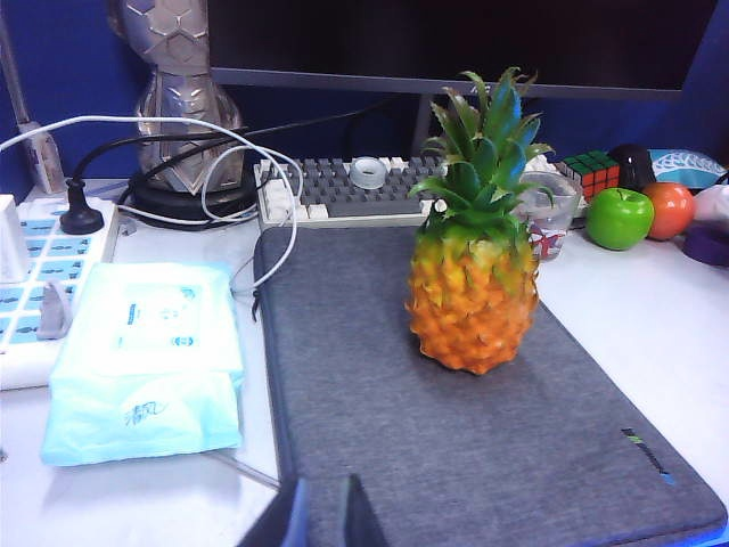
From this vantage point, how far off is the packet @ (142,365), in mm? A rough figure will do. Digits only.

344

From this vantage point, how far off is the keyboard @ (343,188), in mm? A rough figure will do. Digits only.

652

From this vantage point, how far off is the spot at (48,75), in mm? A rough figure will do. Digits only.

606

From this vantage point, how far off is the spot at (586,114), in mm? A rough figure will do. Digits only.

826

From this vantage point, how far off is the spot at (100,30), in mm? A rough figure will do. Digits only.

593

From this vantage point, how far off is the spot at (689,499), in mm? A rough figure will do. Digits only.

332

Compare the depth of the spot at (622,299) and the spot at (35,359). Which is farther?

spot at (622,299)

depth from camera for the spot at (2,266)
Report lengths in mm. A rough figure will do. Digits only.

426

